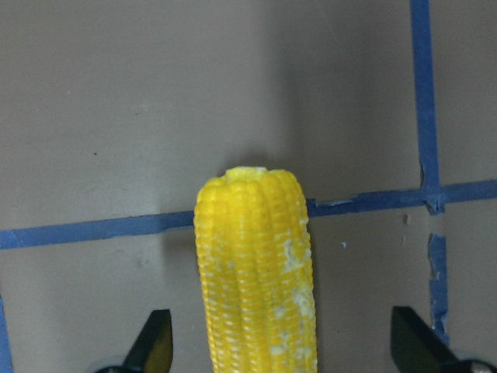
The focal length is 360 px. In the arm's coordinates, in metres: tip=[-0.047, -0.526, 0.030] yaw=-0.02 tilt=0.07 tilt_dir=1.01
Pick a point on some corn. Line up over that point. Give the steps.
Corn: at (252, 241)
Spot straight below the gripper: (278, 317)
Gap right in the picture ≈ -0.011 m
Gap up in the picture ≈ 0.037 m
Picture right, in the arm's axes = (cos(yaw), sin(yaw)) = (cos(-0.02), sin(-0.02)) = (1.000, -0.020)
Picture up, in the arm's axes = (-sin(yaw), cos(yaw)) = (0.020, 1.000)
Move = gap right × picture right + gap up × picture up = -0.011 × (1.000, -0.020) + 0.037 × (0.020, 1.000) = (-0.010, 0.037) m
Target = tip + move = (-0.047, -0.526) + (-0.010, 0.037) = (-0.057, -0.489) m
Length of the move = √((-0.010)² + 0.037²) = 0.038 m
Lined up to begin with (within 0.02 m)? 0.038 ≥ 0.02, so no
